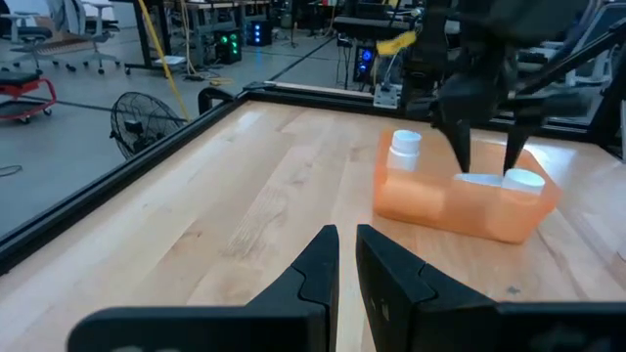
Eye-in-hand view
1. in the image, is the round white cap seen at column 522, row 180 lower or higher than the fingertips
higher
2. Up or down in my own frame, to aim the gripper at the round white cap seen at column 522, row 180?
down
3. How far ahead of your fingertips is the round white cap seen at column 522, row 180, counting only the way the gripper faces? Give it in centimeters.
19.6 cm
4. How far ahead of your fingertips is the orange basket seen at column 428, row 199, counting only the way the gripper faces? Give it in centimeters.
20.5 cm
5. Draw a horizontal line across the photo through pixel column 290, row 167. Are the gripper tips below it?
yes
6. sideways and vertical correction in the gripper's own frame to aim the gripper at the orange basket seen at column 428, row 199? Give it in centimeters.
right: 10.6 cm, down: 7.7 cm
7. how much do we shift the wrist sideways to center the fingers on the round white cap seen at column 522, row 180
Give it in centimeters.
right: 19.4 cm
